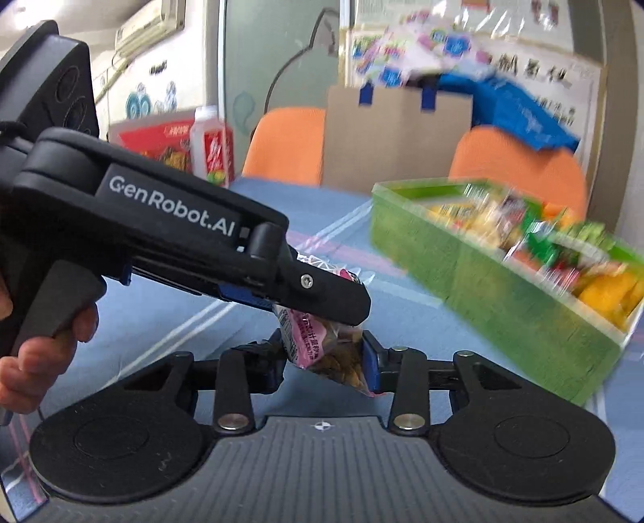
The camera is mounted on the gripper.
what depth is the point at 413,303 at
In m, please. Estimated at 0.246 m.
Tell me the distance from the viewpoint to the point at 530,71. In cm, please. The camera is 61.9 cm from the point at 530,71.
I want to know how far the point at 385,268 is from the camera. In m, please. 0.295 m.
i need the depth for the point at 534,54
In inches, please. I'd say 22.8 in.
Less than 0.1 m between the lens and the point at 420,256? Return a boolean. False
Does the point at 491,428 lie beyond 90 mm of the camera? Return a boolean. False
